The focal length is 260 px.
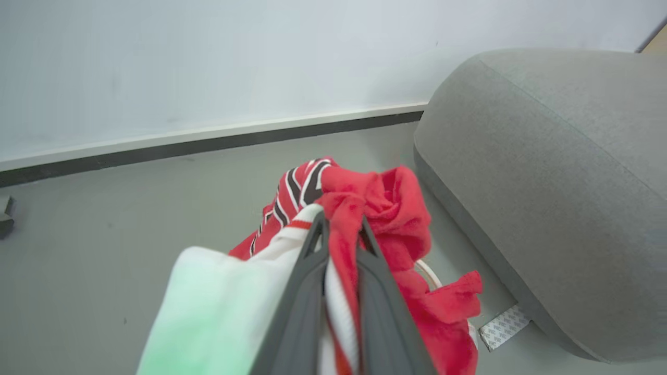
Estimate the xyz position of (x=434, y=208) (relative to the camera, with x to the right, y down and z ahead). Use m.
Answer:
(0.257, 0.025, 0.650)

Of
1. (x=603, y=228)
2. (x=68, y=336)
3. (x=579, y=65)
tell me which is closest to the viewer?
(x=603, y=228)

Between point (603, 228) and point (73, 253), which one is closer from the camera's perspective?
point (603, 228)

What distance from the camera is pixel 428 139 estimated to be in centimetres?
57.2

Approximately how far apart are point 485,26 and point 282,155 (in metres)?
0.687

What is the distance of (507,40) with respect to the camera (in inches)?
30.59

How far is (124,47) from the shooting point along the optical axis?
1.428 ft

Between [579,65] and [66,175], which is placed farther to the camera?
[66,175]

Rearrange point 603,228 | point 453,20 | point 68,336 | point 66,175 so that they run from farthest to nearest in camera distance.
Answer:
point 453,20, point 66,175, point 68,336, point 603,228

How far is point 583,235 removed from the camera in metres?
0.342

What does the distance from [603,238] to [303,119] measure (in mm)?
641

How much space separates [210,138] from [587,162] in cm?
72.3

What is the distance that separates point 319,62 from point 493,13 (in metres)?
0.522

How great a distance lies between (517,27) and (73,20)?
3.532 feet

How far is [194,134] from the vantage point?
0.603m

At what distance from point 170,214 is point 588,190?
72.8 centimetres

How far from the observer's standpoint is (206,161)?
0.640 metres

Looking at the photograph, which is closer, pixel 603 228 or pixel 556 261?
pixel 603 228

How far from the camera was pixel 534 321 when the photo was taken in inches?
18.53

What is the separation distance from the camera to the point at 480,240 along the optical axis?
20.41 inches

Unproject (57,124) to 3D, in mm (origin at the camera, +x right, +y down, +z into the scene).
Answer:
(-557, -147, 478)

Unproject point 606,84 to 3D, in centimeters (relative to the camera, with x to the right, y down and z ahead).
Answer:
(44.2, -18.5, 38.8)

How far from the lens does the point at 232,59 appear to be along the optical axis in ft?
1.721
